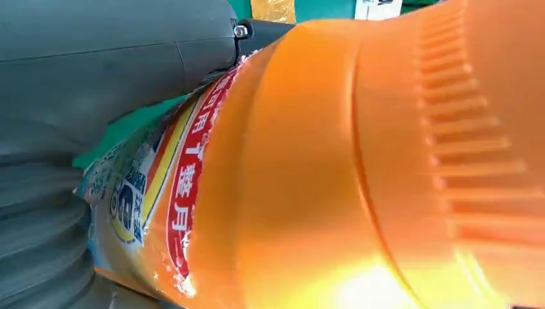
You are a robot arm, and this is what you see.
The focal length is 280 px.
| the spot at (113, 129) camera range | 29.9 cm. |
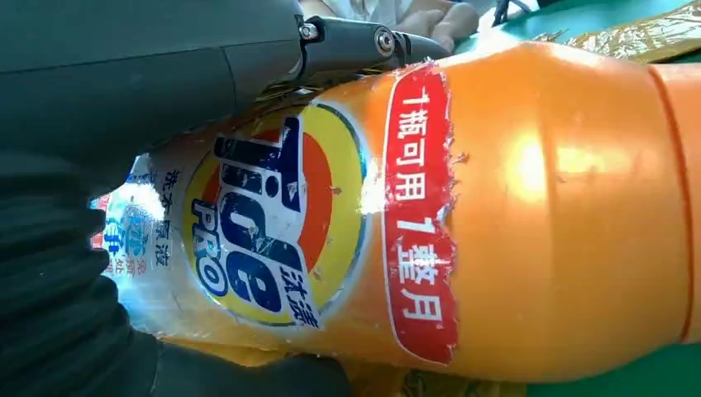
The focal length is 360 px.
| the bottle at (463, 224) camera range | 7.2 cm. |
